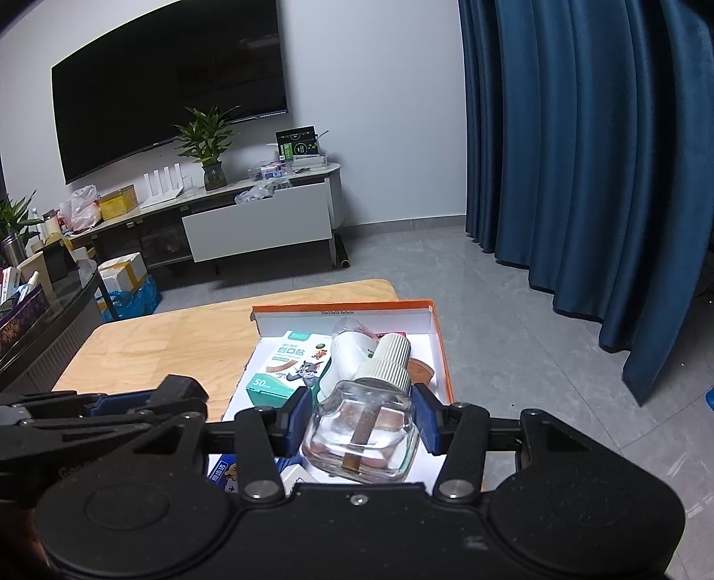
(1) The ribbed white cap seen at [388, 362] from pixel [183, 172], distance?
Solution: About 179.2 cm.
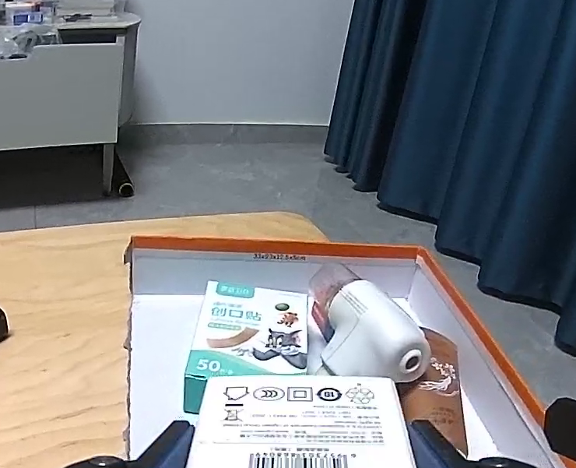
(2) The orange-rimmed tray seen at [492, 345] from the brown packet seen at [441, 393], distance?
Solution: About 5.8 cm.
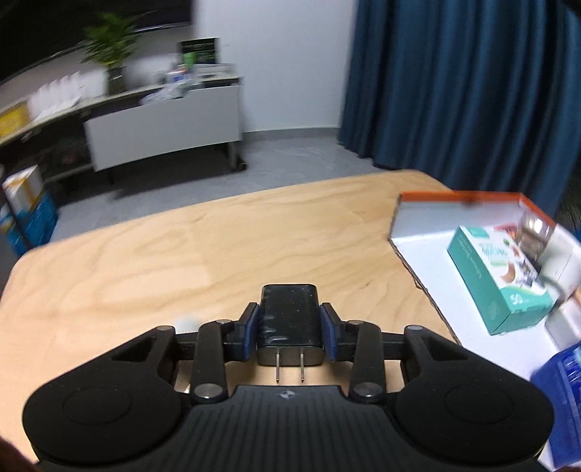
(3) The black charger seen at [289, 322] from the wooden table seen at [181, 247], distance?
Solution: About 12.5 cm.
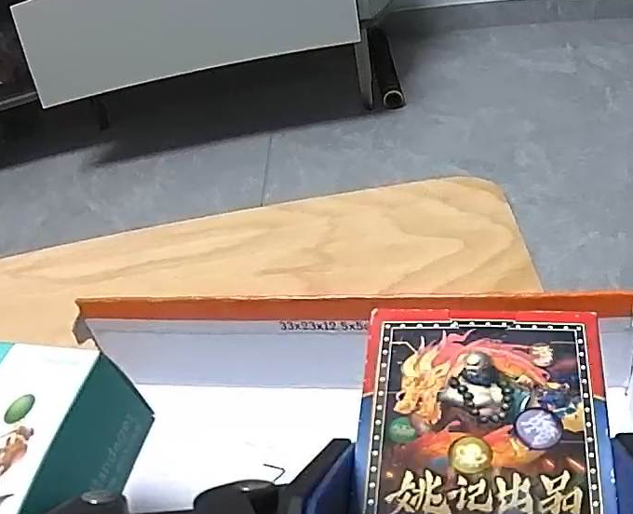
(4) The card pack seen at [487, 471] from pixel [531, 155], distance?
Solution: About 107.7 cm.
